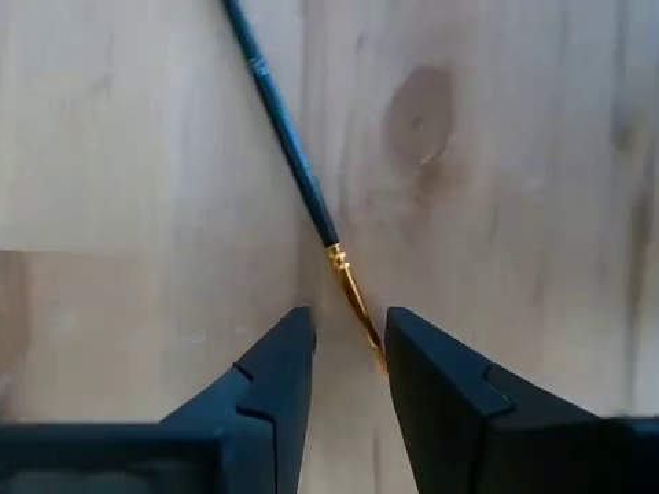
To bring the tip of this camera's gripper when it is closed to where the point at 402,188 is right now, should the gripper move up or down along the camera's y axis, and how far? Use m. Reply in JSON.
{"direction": "up", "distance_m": 0.030}

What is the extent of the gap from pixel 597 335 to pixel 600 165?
1.35 inches

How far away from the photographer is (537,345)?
9.2cm

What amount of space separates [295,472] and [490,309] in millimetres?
49

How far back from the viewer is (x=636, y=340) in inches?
3.61

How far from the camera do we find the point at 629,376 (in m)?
0.092

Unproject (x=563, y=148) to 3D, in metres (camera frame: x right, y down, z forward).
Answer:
(0.047, -0.020, 0.091)

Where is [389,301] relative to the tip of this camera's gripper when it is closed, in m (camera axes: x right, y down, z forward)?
(0.006, -0.007, -0.017)

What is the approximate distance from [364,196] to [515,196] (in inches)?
1.19

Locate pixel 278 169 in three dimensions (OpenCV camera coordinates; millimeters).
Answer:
(-11, -16, 92)

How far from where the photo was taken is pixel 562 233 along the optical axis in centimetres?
9.1

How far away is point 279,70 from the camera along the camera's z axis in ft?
0.298

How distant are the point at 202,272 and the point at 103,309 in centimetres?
2.3

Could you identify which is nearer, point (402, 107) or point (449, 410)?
point (449, 410)

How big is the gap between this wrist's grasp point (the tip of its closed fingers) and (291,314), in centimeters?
2.1

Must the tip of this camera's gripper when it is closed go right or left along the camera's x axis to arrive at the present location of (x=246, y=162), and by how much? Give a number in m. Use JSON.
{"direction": "left", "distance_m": 0.023}

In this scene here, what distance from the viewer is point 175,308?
0.093 metres

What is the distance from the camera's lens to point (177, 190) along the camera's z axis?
9.2 cm

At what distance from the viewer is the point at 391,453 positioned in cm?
9.4

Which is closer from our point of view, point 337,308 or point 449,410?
point 449,410

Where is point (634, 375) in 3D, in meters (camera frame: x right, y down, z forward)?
(0.062, 0.026, 0.092)

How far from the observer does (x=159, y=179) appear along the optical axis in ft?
0.302

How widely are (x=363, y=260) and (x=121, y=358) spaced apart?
56 millimetres

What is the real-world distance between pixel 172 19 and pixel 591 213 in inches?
3.71
